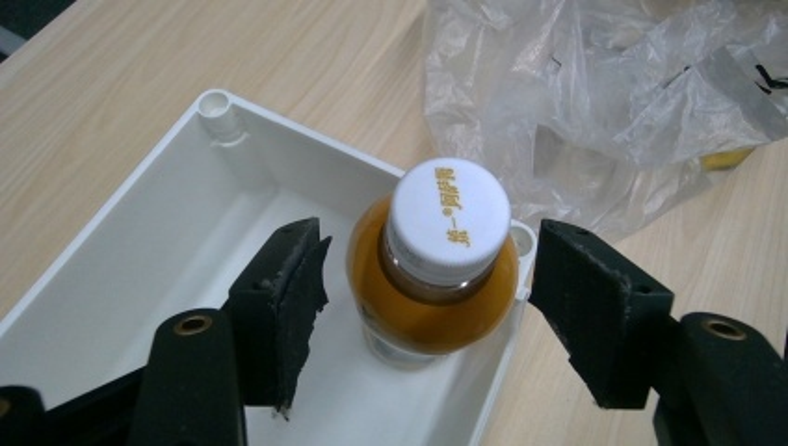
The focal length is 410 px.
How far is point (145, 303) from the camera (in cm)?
24.0
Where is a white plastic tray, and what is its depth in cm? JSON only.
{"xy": [242, 171], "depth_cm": 26.1}
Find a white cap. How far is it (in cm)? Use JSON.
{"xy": [446, 227], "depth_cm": 9.5}
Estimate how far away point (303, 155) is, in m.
0.228
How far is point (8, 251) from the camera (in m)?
0.269
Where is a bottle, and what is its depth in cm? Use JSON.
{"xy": [430, 248], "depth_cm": 9.3}
